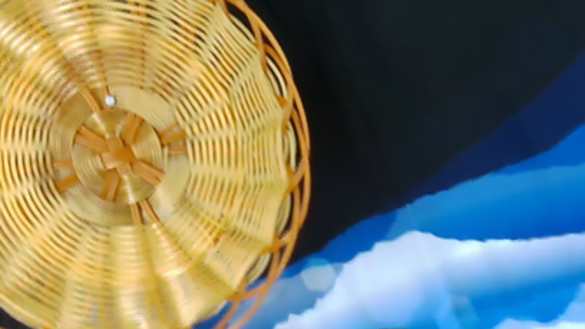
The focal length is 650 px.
**Question:** Estimate the distance between the camera and the point at (261, 124).
**Answer:** Around 34.5 cm

**Question:** Please report the distance between the lens and the point at (131, 5).
**Answer:** Around 35.5 cm

**Question:** From the camera, how far is the point at (298, 296)?
**Answer:** Around 37.0 cm

**Question:** What's the camera depth reading for the point at (125, 214)?
**Answer:** Around 37.0 cm

**Question:** How far does the camera sit from the point at (287, 154)?
**Answer:** Around 33.7 cm

